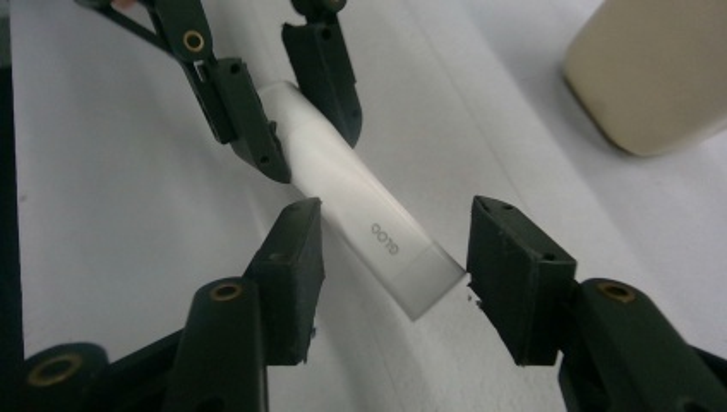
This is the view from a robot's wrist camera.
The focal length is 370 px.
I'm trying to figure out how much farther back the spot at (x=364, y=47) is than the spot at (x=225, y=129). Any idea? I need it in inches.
My estimate is 3.6 in.
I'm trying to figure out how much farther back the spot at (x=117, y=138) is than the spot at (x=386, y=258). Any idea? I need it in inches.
My estimate is 2.6 in.
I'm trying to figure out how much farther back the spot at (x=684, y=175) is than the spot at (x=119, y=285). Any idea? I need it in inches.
My estimate is 3.1 in.
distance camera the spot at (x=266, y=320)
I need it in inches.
I'd estimate 2.9 in.
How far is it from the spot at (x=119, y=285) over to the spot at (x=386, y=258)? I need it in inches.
Just about 4.0 in.
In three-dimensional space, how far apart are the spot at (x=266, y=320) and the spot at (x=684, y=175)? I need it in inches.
My estimate is 9.7 in.
